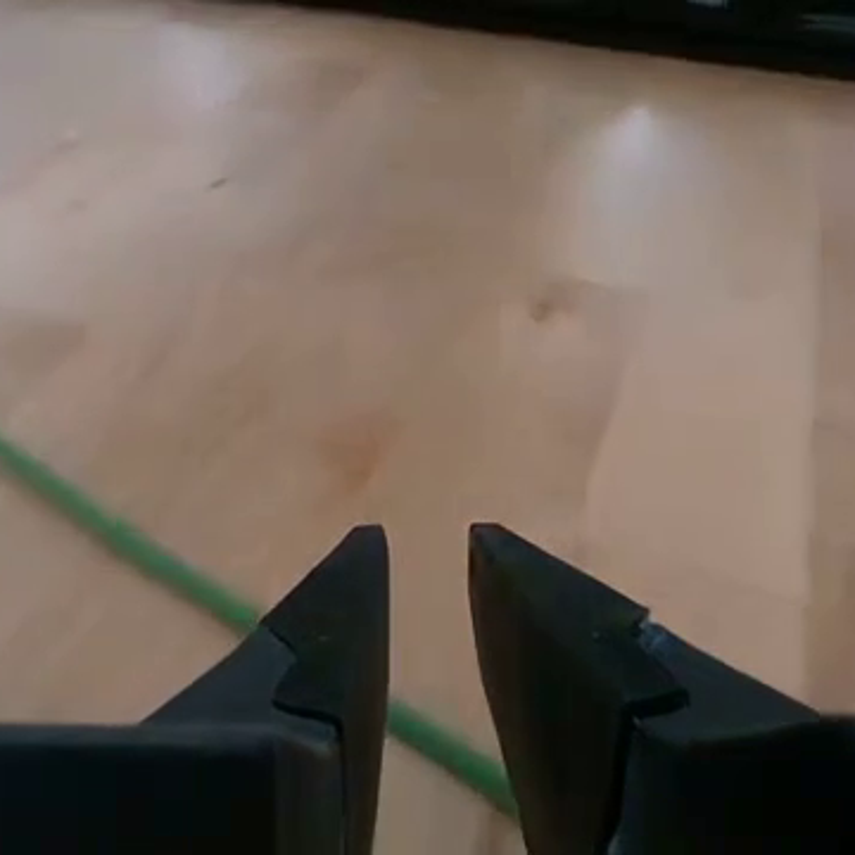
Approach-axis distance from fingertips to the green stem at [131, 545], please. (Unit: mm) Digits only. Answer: 49
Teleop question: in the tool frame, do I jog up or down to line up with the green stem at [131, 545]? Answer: down
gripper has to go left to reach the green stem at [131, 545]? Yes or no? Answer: Yes
